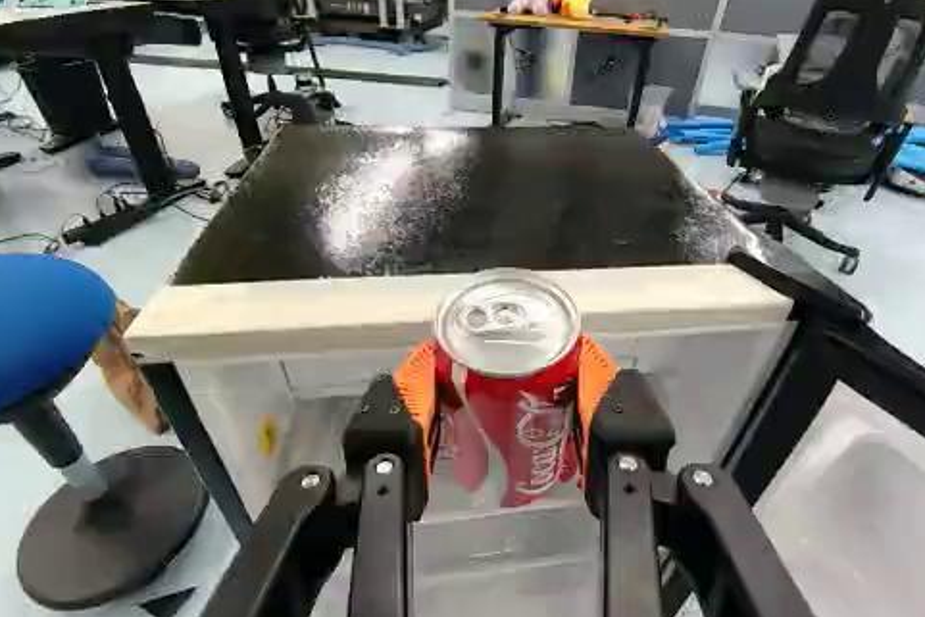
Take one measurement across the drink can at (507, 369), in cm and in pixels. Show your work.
Physical size ≈ 10.8 cm
Endpoints: (507, 270), (507, 506)
Size in the image = 506 − 270 = 236 px
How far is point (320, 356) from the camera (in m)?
0.284
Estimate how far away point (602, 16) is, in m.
2.653
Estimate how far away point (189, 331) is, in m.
0.263
